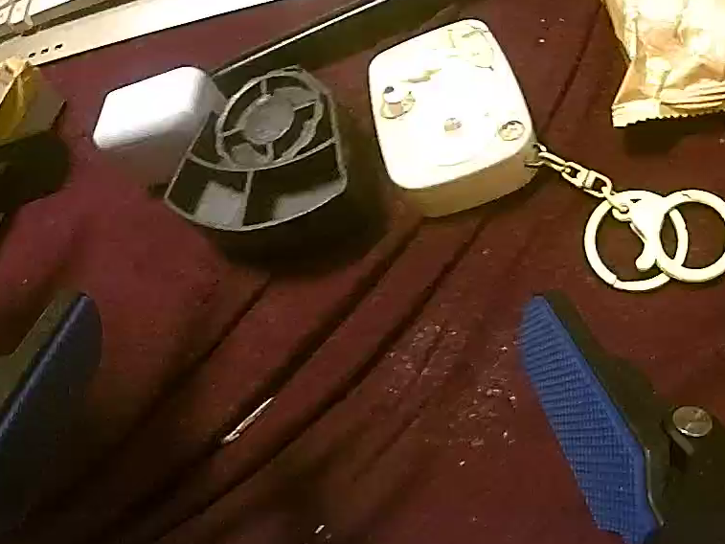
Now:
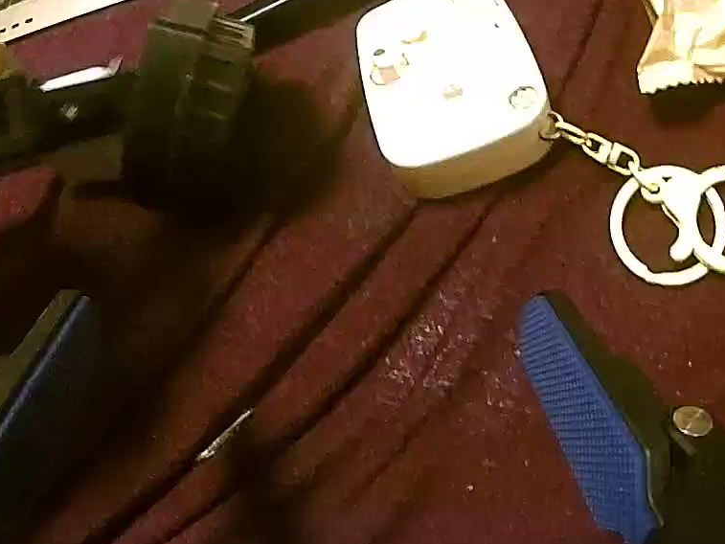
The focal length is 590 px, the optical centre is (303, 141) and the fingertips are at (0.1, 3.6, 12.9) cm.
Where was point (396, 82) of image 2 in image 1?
[403, 116]
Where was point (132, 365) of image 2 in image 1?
[159, 359]
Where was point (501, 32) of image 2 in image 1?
[495, 73]
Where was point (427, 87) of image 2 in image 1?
[431, 121]
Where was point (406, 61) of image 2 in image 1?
[412, 98]
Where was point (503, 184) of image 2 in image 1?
[493, 205]
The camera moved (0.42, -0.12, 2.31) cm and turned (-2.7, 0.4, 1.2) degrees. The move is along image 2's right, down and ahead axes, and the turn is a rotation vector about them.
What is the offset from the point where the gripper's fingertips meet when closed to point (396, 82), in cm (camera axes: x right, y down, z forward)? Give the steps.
Same point in image 1: (403, 116)
Lens distortion: small
With the camera's turn undone = (403, 116) rotated by (2.7, -0.4, -1.2) degrees = (398, 86)
Shift in y = 86 - 82 = 4 px, too small to triangulate
Estimated depth: about 14.8 cm
Right of the camera = (x - centre x) * depth / focal length = (396 - 303) * 14.8 / 590 = 2.3 cm
Down from the camera = (y - centre y) * depth / focal length = (82 - 141) * 14.8 / 590 = -1.5 cm
From the fingertips = (right, down, depth) - fingertips = (2.3, -1.5, 14.8) - (0.1, 3.6, 12.9) = (2.2, -5.1, 1.9) cm
Would the fingertips close on that exact spot? no
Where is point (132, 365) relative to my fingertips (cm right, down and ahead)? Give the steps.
Same point in image 1: (159, 359)
Lens distortion: too large to triangulate
Estimated depth: about 15.5 cm
Right of the camera: about -4.9 cm
Down from the camera: about 6.4 cm
From the fingertips = (right, down, depth) - fingertips = (-4.9, 6.4, 15.5) - (0.1, 3.6, 12.9) = (-5.0, 2.8, 2.6) cm
Would the fingertips close on that exact spot? no
